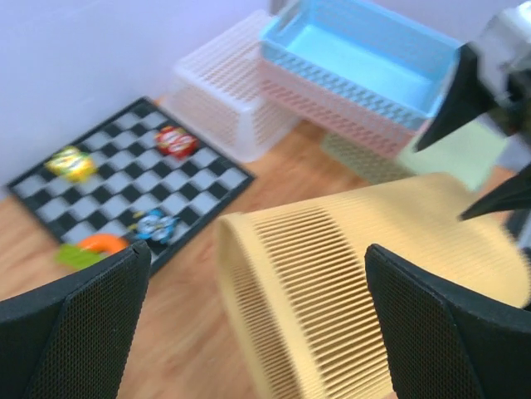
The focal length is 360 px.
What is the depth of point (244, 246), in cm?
33.8
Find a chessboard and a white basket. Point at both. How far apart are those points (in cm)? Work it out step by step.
Chessboard: at (143, 182), depth ≈ 64.3 cm
White basket: at (214, 100), depth ≈ 66.6 cm
Offset across the image ≈ 19.9 cm
Depth offset = 66.6 − 64.3 = 2.3 cm
Straight-line distance = √(offset across the image² + depth offset²) = √(19.9² + 2.3²) = 20.0 cm
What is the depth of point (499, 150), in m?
0.64
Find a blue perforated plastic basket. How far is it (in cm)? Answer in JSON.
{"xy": [346, 43], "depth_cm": 69.6}
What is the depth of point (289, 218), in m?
0.37
